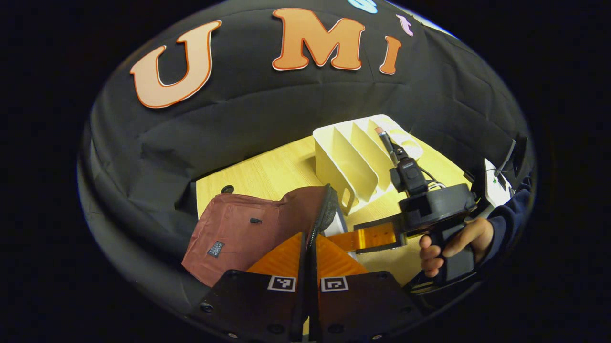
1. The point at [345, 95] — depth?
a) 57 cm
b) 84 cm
a
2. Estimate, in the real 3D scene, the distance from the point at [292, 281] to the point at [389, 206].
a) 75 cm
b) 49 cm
b
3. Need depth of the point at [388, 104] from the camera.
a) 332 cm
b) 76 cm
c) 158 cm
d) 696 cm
b
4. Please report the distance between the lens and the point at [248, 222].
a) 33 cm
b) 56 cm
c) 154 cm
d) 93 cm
a
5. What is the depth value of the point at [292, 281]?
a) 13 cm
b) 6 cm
b
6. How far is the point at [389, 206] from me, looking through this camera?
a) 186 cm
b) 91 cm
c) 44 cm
c
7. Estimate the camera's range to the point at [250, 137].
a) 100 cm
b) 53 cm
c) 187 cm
b
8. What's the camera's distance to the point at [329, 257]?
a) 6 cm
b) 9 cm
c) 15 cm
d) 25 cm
b
